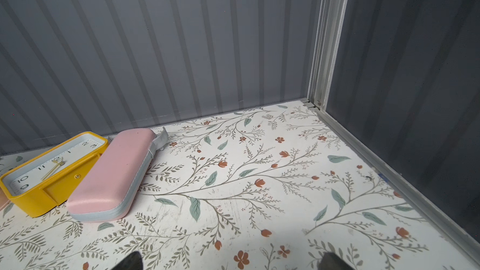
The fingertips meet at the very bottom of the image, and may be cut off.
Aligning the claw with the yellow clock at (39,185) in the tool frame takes 283 mm left and 61 mm down.
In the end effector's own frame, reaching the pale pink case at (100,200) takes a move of 171 mm left, 60 mm down and 120 mm forward.
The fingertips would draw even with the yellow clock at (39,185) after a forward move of 154 mm.
